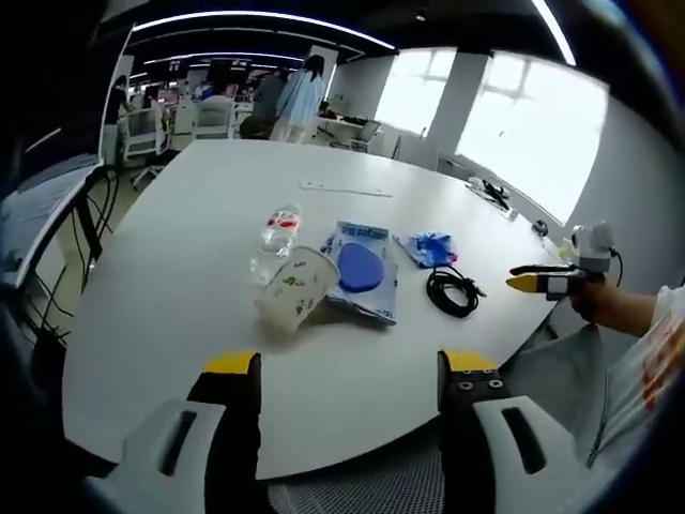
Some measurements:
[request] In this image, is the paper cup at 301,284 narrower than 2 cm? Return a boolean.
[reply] false
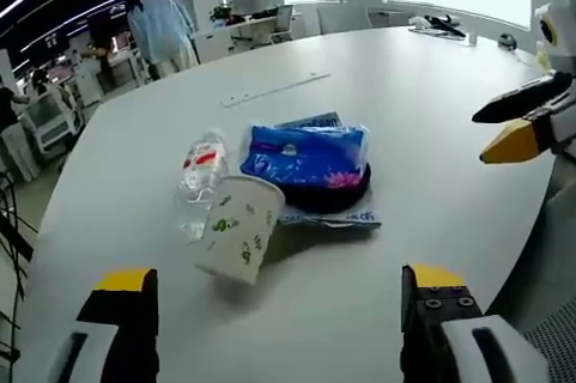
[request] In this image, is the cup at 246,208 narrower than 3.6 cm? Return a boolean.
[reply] false
